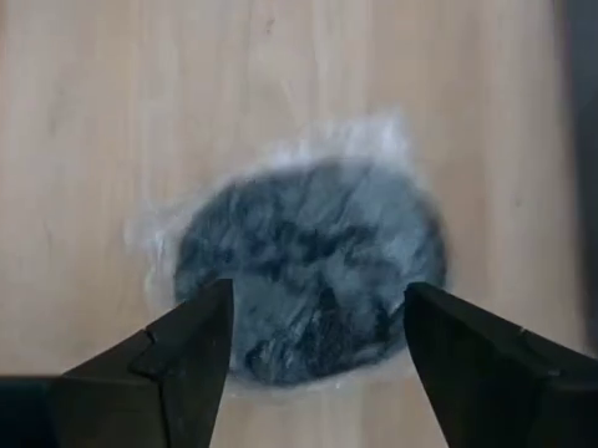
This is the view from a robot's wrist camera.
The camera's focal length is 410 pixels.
Would you say point (191, 367) is behind point (591, 212), depth-wise, from the camera's view? Answer yes or no. Answer: no
Does point (424, 332) lie farther from the camera than point (345, 368)? Answer yes or no. Answer: no
I want to know how far point (127, 92) is from the camera. Measure in millimeters. Roughly is fine. Just the number. Answer: 143
Order point (252, 79) and point (186, 350) by distance to the camera: which is closest? Answer: point (186, 350)
How far off is point (345, 368) from point (191, 367)? Measure in millimeters. Roughly is fine. Just the number. Answer: 79
Quick check: how far is point (186, 350) from point (127, 92)? Measure in millimeters. Roughly is fine. Just the number. Answer: 111
